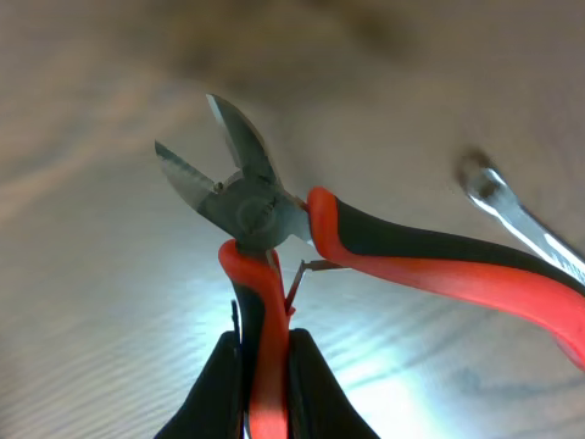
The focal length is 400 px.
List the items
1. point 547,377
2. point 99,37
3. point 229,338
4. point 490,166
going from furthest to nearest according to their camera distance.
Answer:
point 547,377 → point 490,166 → point 99,37 → point 229,338

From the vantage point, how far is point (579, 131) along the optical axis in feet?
0.612

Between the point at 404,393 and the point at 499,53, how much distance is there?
0.563 feet

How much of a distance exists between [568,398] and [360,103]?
0.192 metres

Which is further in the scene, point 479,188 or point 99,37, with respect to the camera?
point 479,188

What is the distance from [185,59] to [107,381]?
170 mm

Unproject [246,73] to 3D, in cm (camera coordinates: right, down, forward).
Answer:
(-2.0, -6.4, 17.2)

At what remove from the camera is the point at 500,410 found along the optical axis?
221mm

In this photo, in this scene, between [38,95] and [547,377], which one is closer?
[38,95]

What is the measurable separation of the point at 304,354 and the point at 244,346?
0.56 inches

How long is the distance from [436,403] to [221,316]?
12.5 cm

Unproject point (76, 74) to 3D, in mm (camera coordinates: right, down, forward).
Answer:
(-97, -65, 168)

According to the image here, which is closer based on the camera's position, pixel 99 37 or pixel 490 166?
pixel 99 37

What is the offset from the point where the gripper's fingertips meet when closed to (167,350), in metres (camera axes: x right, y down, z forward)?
(-0.058, 0.034, 0.108)

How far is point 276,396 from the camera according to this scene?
86 mm

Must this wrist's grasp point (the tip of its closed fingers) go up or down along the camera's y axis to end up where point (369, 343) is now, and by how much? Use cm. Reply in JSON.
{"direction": "down", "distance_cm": 2.9}

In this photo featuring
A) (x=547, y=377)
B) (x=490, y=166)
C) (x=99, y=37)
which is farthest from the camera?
(x=547, y=377)

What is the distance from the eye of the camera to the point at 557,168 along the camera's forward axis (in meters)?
0.190

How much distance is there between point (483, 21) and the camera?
17.3cm

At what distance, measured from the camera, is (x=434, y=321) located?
0.206 meters

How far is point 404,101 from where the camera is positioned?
179 millimetres

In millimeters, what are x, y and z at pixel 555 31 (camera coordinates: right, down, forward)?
(111, -80, 175)

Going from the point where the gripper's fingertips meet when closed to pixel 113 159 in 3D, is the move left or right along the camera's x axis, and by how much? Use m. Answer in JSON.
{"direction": "left", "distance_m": 0.075}

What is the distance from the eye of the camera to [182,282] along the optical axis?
0.637ft

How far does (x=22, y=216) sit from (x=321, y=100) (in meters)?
0.153

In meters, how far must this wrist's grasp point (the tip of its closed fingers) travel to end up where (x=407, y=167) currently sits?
0.124

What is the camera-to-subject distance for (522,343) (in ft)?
0.694
